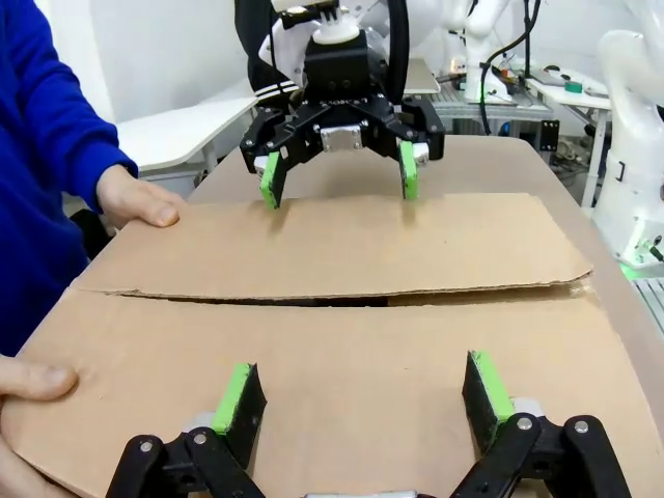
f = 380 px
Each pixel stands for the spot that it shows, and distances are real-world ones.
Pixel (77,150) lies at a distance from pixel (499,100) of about 159.0 centimetres.
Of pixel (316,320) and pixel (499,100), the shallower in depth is pixel (316,320).
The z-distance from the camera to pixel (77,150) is 30.7 centimetres.
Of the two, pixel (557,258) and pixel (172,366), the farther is pixel (557,258).
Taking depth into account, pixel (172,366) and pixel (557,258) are 21.5 centimetres apart.
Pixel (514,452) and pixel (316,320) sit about 11.8 centimetres from each other.
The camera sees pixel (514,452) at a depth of 7.5 centimetres.
